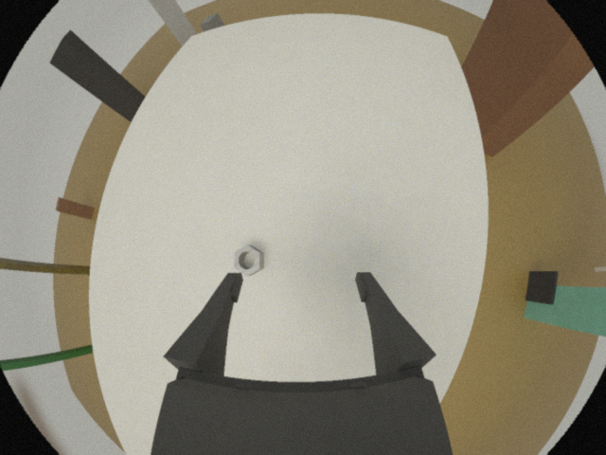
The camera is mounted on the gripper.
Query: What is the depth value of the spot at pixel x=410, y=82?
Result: approx. 0.203 m
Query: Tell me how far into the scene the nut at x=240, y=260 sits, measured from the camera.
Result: approx. 0.190 m
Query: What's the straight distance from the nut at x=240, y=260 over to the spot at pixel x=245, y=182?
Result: approx. 0.082 m
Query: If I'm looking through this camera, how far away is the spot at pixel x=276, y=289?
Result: approx. 0.189 m
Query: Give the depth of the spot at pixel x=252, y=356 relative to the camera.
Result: approx. 0.181 m
